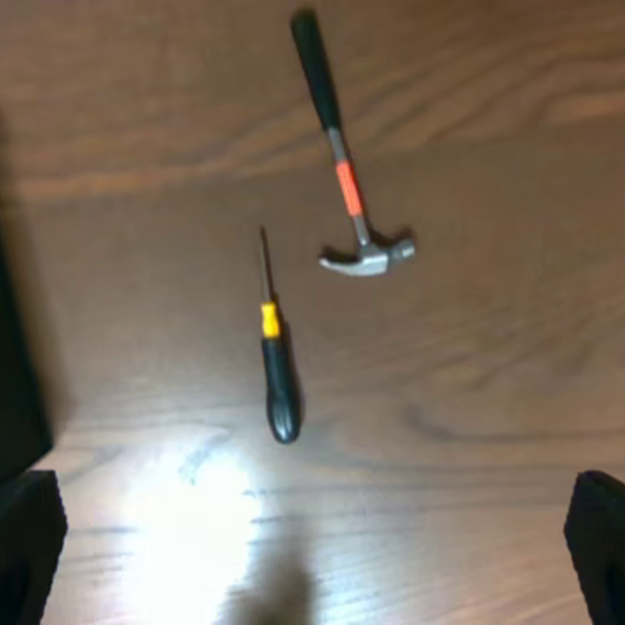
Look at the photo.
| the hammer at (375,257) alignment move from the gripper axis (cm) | 4.2 right, 5.7 down |
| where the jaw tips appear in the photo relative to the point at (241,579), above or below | above |
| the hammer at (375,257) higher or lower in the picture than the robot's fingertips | higher |
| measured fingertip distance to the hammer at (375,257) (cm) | 30.3 |
